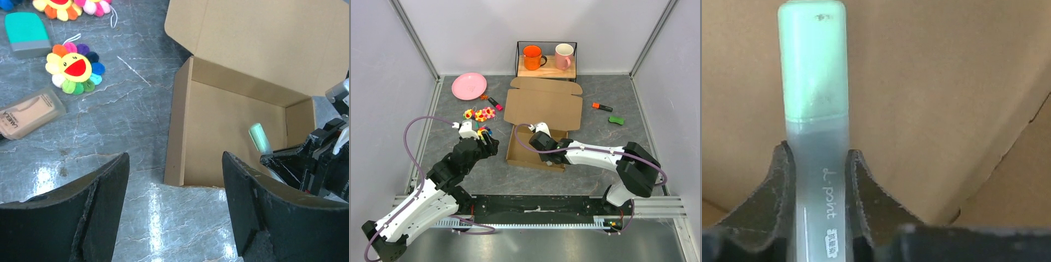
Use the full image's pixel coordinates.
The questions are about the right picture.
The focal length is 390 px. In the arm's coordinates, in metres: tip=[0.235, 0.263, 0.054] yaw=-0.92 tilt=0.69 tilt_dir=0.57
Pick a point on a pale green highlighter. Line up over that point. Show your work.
Pale green highlighter: pixel (811, 94)
Spot straight below the gripper: (825, 158)
Error right in the picture ~ -0.005 m
Error up in the picture ~ 0.026 m
Picture right, in the arm's axes = (cos(yaw), sin(yaw)) = (cos(-0.92), sin(-0.92)) = (0.606, -0.796)
Picture up, in the arm's axes = (-sin(yaw), cos(yaw)) = (0.796, 0.606)
Move = error right * picture right + error up * picture up = -0.005 * (0.606, -0.796) + 0.026 * (0.796, 0.606) = (0.018, 0.020) m
Goal = tip + move = (0.235, 0.263) + (0.018, 0.020) = (0.253, 0.283) m
Length of the move = sqrt(0.018**2 + 0.020**2) = 0.027 m
Lined up before moving (within 0.02 m)? 0.027 >= 0.02, so no
